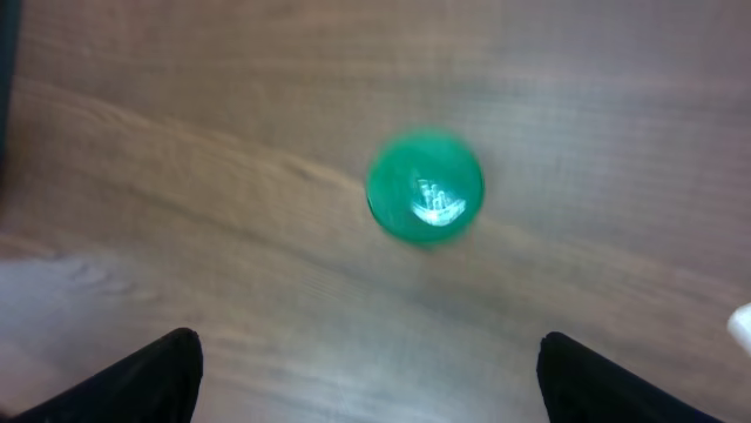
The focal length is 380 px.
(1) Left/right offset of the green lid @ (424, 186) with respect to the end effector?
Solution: right: 0.027 metres
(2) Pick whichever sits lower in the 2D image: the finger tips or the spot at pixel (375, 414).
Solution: the spot at pixel (375, 414)
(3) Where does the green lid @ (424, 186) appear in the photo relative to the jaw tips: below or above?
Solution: above
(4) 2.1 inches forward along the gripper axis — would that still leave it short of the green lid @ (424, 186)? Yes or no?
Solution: yes
